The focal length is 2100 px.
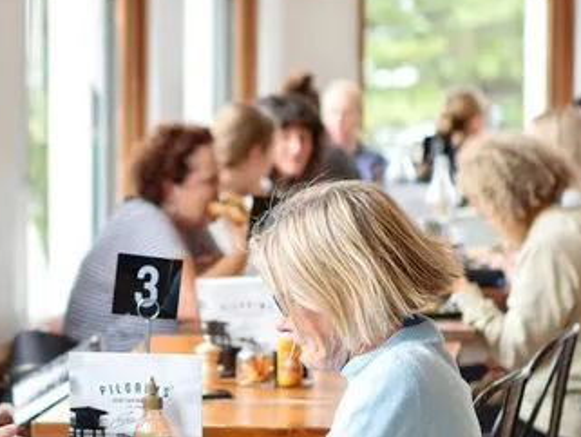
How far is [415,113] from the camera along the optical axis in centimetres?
1036

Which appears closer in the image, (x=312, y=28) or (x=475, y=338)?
(x=475, y=338)

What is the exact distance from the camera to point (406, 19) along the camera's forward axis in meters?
10.3

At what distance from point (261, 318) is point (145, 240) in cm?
99

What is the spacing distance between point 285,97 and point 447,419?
5.10 m

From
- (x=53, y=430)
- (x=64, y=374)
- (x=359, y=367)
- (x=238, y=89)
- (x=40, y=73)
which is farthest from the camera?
(x=238, y=89)

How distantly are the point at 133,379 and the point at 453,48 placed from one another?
24.4 ft

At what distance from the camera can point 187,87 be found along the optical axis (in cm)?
891

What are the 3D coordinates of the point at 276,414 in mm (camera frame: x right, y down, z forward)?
(-28, 377, 4053)

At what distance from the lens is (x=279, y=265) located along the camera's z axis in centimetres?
269

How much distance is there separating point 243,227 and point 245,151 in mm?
310

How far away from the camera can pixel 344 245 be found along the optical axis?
2.65m

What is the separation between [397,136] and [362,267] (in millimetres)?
7708

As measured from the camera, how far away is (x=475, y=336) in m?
5.56

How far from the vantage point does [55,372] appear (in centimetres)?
513

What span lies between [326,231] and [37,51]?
12.3ft

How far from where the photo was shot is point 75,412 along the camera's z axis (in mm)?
3130

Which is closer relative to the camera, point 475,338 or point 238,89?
point 475,338

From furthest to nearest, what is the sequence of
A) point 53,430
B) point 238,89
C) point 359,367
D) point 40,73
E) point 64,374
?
point 238,89 > point 40,73 > point 64,374 > point 53,430 > point 359,367

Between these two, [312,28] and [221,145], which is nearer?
[221,145]

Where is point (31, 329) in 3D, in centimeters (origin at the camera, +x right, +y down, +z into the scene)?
(-76, 33, 617)

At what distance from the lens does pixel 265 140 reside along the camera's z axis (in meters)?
6.56

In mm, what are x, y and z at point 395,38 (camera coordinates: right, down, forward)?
(509, -871, 10319)
